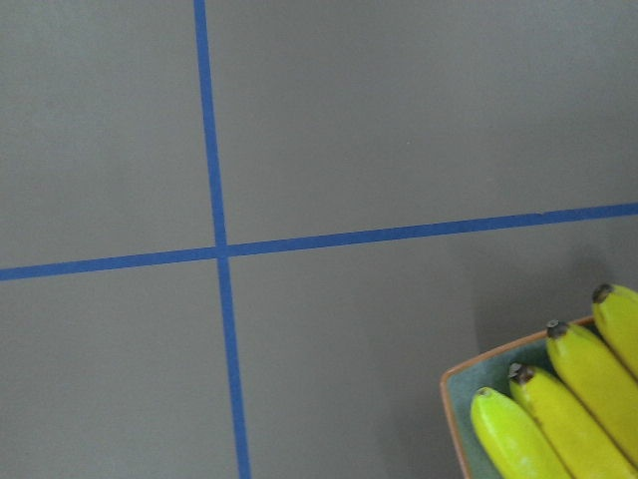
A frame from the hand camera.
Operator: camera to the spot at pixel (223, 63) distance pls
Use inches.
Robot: 16.3 inches or so.
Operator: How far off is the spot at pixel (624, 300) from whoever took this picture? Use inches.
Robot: The camera is 11.8 inches from the spot at pixel (624, 300).
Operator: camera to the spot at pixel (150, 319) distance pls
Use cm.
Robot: Maybe 40.0 centimeters.
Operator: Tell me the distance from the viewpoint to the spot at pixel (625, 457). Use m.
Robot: Estimated at 0.297 meters.
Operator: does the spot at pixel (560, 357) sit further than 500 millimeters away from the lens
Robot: no
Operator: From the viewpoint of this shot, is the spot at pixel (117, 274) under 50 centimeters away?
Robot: yes
